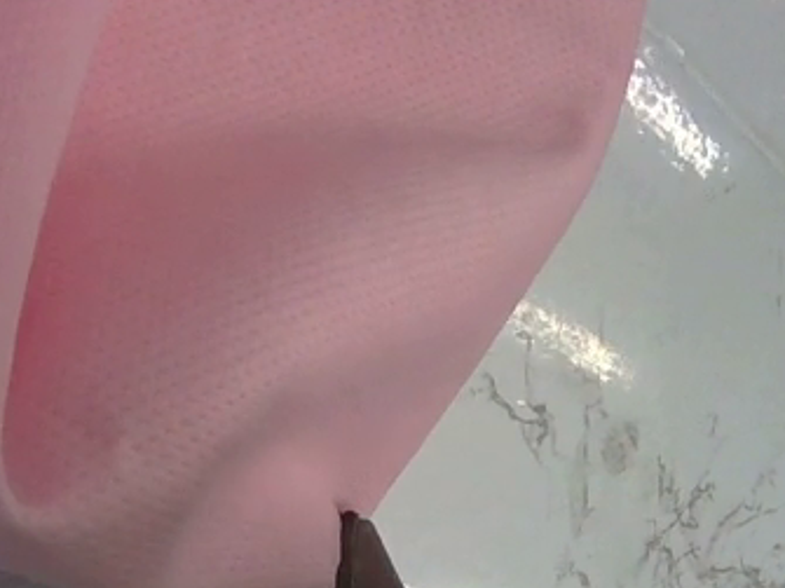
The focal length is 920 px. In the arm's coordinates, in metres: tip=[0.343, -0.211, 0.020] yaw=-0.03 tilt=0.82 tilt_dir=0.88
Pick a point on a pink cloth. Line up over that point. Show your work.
Pink cloth: at (71, 359)
Where the gripper would land: (287, 517)
Error right in the picture ≈ -0.044 m
Error up in the picture ≈ 0.038 m
Picture right, in the arm's axes = (cos(yaw), sin(yaw)) = (cos(-0.03), sin(-0.03)) = (1.000, -0.030)
Picture up, in the arm's axes = (-sin(yaw), cos(yaw)) = (0.030, 1.000)
Move = error right · picture right + error up · picture up = -0.044 · (1.000, -0.030) + 0.038 · (0.030, 1.000) = (-0.043, 0.039) m
Goal = tip + move = (0.343, -0.211) + (-0.043, 0.039) = (0.300, -0.172) m
Distance to move = √((-0.043)² + 0.039²) = 0.058 m
Already lined up (within 0.02 m)? 0.058 ≥ 0.02, so no
